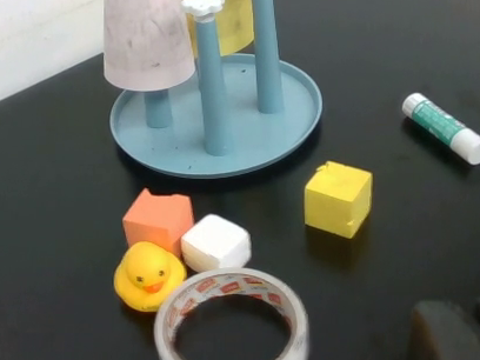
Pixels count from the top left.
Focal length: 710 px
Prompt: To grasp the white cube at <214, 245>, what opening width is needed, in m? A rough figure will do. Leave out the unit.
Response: 0.05

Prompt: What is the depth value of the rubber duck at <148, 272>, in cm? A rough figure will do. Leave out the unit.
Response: 47

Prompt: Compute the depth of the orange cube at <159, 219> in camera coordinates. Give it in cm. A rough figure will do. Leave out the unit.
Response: 50

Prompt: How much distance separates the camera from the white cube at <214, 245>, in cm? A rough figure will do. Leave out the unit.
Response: 48

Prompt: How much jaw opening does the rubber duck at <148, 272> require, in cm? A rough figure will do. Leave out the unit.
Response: 4

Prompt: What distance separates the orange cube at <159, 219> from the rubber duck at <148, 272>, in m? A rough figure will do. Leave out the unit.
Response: 0.05

